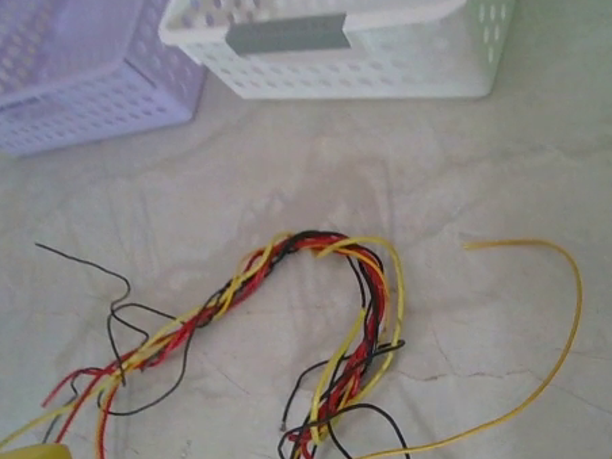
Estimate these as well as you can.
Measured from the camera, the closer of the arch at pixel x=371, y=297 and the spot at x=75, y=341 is the arch at pixel x=371, y=297.
